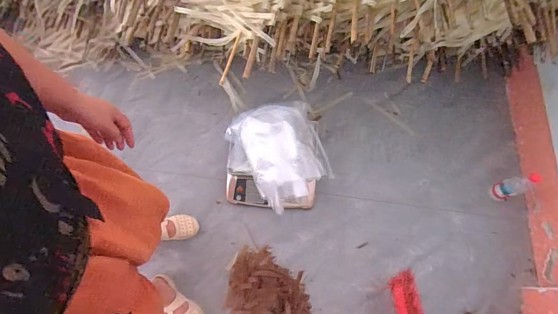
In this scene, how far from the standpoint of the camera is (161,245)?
1.199 m

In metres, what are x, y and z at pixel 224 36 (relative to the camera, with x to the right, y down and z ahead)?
(-0.210, -0.469, 1.243)

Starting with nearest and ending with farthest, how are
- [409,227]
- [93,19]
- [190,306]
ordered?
1. [190,306]
2. [409,227]
3. [93,19]

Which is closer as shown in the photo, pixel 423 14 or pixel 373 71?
pixel 423 14

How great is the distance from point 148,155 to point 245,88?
51.6 cm

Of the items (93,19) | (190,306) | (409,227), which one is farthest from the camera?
(93,19)

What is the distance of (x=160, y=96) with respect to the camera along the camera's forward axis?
1.482m

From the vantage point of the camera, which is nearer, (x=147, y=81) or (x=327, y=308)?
(x=327, y=308)

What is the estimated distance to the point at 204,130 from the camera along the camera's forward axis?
4.559 feet

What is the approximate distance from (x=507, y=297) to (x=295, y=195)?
0.871m

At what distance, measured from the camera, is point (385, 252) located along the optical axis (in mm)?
1205

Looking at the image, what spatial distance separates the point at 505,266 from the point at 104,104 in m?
1.429

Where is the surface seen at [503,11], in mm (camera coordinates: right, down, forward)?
(794, -516, 1129)

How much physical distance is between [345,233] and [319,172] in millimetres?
269

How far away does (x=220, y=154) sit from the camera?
1.321 m

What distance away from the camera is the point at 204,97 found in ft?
4.732

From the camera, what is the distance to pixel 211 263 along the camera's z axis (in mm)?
1181

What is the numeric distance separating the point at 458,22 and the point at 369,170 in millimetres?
660

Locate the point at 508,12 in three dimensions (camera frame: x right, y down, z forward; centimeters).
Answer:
(81.5, -51.4, 113.1)

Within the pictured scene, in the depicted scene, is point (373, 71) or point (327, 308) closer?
point (327, 308)

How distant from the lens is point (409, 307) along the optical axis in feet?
3.409

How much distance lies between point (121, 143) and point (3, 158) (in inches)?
16.62

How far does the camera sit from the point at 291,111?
3.962ft
